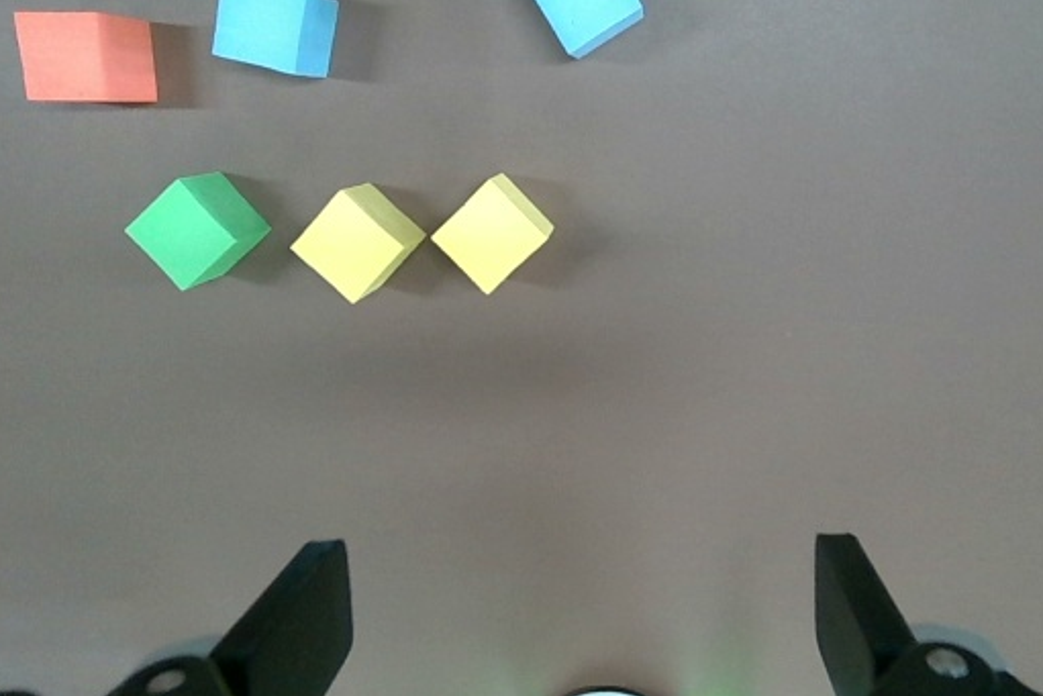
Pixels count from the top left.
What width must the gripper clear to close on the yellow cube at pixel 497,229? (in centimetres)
6.9 centimetres.
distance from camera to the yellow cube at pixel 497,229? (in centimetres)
57.5 centimetres.
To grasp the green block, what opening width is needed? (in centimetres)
7.8 centimetres.
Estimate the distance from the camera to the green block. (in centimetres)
58.1 centimetres.
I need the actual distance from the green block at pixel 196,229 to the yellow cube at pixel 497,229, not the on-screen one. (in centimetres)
22.4 centimetres.
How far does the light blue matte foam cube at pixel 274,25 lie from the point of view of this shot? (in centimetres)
55.2 centimetres.
